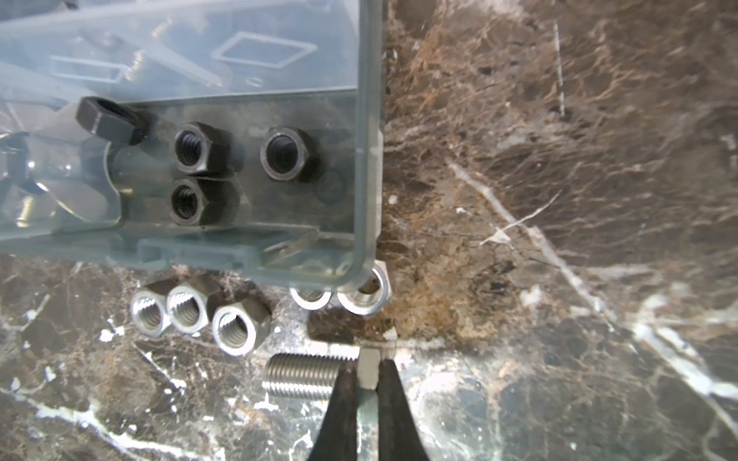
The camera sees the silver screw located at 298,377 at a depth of 10.9cm.
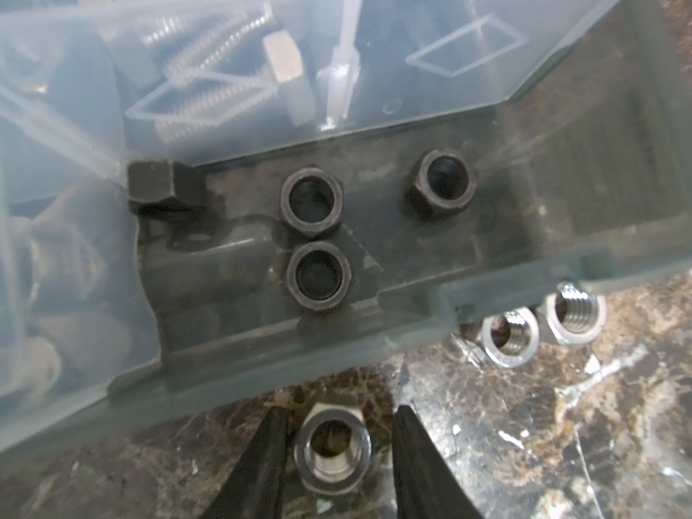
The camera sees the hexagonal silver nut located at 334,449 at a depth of 10.0cm.
